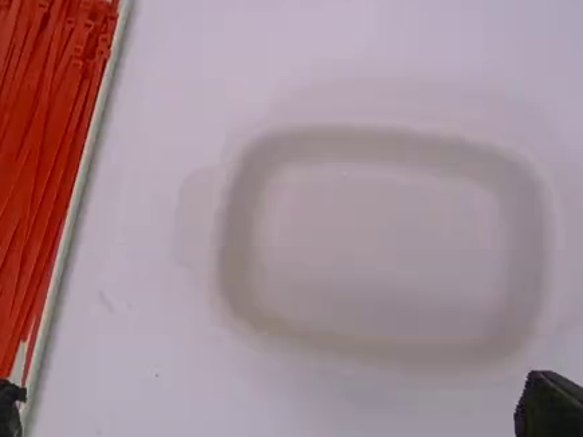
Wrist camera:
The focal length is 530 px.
Question: I want to know how far the point at (x=469, y=381) is from the camera. I need it in centimeters. Just the number.
Answer: 28.3

Question: Looking at this photo, what's the depth of the point at (x=188, y=97) in centimeters? Just the number.
Answer: 37.0

Question: camera distance: the point at (x=148, y=78) less than the point at (x=479, y=420)?
Answer: no

Question: What distance is there between the white dish at pixel (x=381, y=239) and the point at (x=335, y=227) in centimeters? Just the number.
Answer: 2.9

